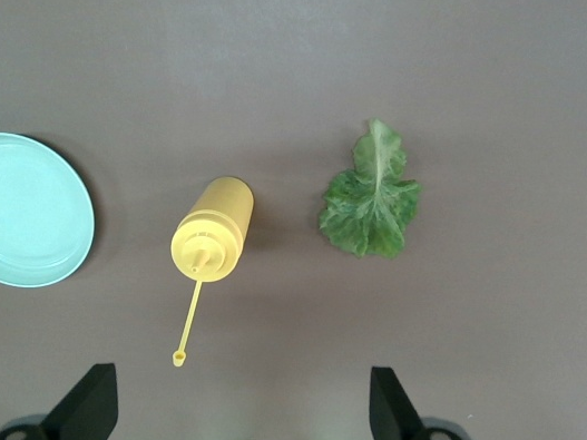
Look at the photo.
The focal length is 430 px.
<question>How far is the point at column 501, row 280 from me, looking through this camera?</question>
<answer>57.8 cm</answer>
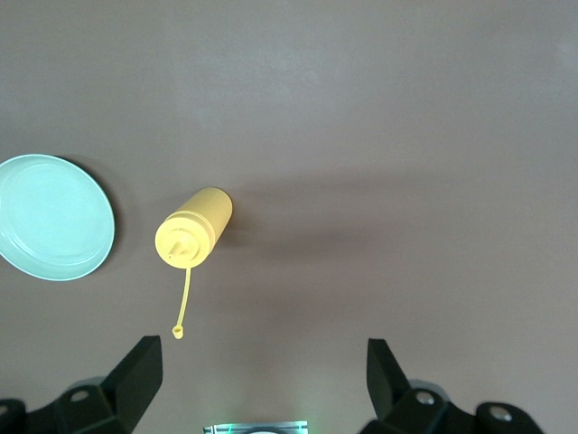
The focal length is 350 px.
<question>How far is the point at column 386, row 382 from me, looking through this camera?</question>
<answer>11.6 cm</answer>
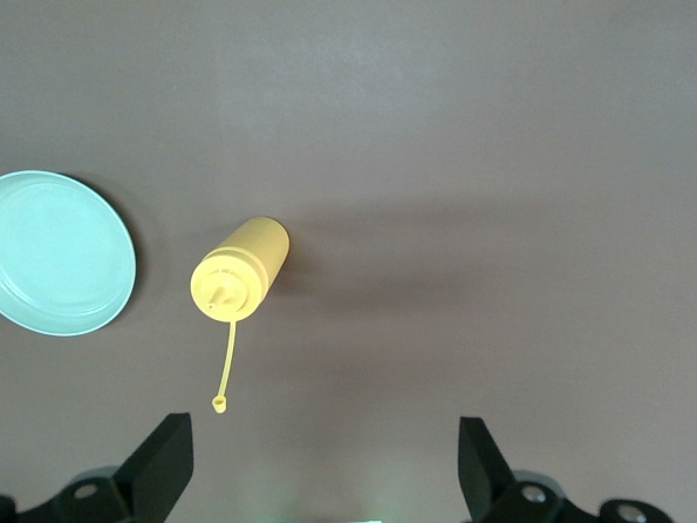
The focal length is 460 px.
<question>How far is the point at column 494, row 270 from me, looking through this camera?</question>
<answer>55.1 cm</answer>
